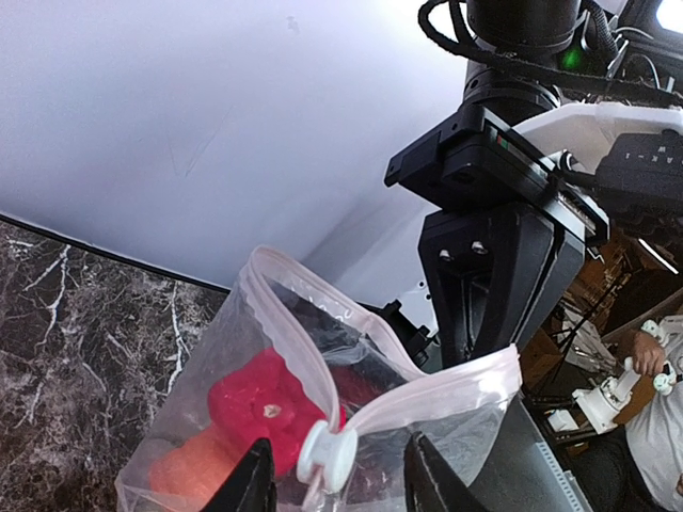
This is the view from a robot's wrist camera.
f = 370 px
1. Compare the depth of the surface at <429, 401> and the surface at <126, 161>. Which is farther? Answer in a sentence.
I'd go with the surface at <126, 161>.
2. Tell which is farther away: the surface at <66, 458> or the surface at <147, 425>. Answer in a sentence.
I'd go with the surface at <147, 425>.
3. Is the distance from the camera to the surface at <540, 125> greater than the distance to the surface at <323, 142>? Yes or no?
No
